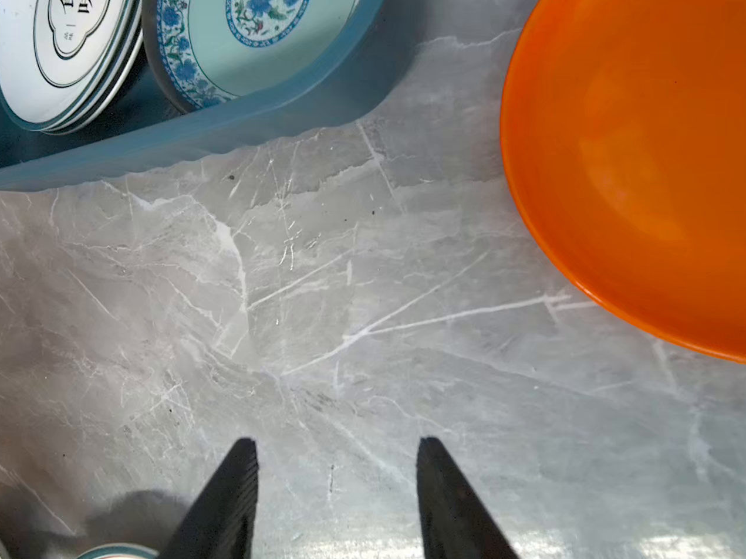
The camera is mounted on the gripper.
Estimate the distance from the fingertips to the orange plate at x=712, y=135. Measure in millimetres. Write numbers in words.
one hundred fifty-seven millimetres
